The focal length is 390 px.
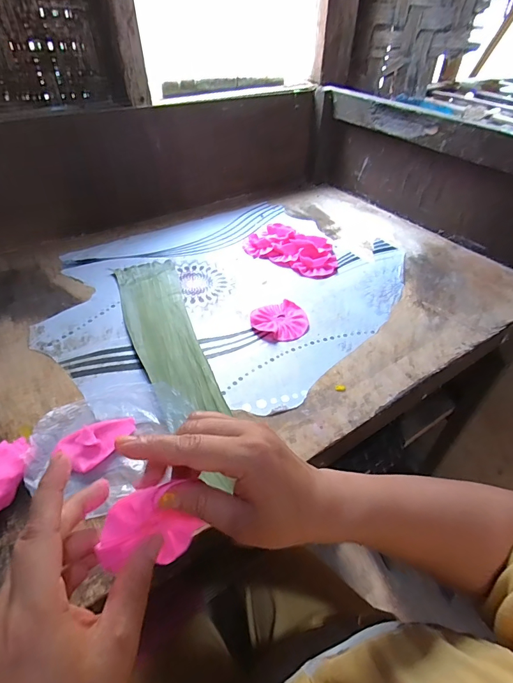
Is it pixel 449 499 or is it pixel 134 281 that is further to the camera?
pixel 134 281

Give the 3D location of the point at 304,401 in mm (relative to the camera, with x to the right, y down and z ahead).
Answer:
(51, 64, 411)

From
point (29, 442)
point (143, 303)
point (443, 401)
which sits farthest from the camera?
point (443, 401)

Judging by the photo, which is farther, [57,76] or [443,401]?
[443,401]

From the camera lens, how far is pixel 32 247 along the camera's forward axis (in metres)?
0.619

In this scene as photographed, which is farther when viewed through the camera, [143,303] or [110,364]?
[143,303]

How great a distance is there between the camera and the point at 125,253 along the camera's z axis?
0.615 metres

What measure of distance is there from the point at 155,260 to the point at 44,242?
0.197 metres

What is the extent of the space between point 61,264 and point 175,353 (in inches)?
10.71

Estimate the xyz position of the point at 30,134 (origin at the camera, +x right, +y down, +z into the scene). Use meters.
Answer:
(-0.327, -0.300, 0.560)

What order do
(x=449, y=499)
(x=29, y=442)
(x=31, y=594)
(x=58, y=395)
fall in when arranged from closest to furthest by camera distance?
(x=31, y=594)
(x=449, y=499)
(x=29, y=442)
(x=58, y=395)

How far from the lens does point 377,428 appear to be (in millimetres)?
404

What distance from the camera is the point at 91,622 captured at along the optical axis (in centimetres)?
18.9

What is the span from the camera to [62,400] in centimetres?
40.3

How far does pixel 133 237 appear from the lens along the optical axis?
658 mm

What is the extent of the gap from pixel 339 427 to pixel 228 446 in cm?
19.6

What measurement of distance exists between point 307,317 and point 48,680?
42.0 cm

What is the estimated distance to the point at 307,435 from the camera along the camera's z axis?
0.379m

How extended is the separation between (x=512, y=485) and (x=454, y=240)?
539mm

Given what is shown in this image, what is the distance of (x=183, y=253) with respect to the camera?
2.052ft

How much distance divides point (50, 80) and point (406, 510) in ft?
2.733

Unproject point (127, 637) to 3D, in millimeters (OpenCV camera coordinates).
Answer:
(-63, 146, 190)

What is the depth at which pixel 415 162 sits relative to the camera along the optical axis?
678 millimetres
